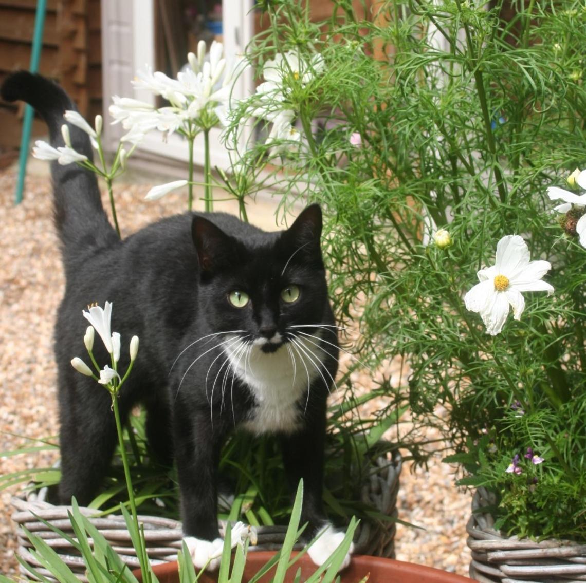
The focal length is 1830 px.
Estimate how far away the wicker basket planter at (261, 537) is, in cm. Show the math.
Opposite edges: (17, 530), (396, 503)
Physical span ≈ 31.0 cm
Span in the image = √((396 − 17)² + (530 − 503)²) = 380 px
Distance from the camera = focal length × physical span ÷ span in the image = 1830 × 31.0 ÷ 380 = 149.3 cm
